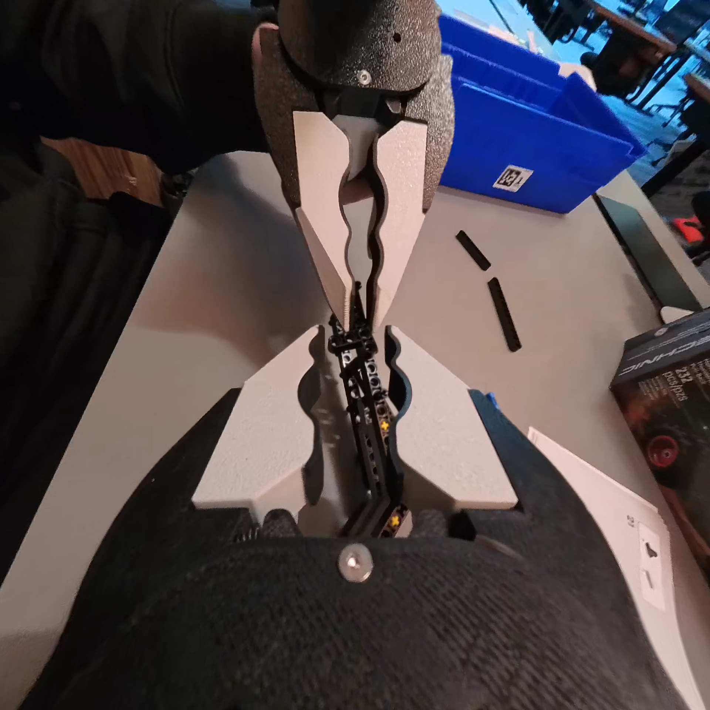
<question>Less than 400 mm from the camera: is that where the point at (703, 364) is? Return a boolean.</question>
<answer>true</answer>
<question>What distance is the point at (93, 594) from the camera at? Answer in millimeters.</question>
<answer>49 mm</answer>
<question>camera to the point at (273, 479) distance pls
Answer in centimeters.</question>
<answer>6.7 cm</answer>
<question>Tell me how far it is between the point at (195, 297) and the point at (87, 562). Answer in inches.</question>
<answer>6.2 in</answer>
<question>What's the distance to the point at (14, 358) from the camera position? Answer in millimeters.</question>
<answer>179 mm</answer>
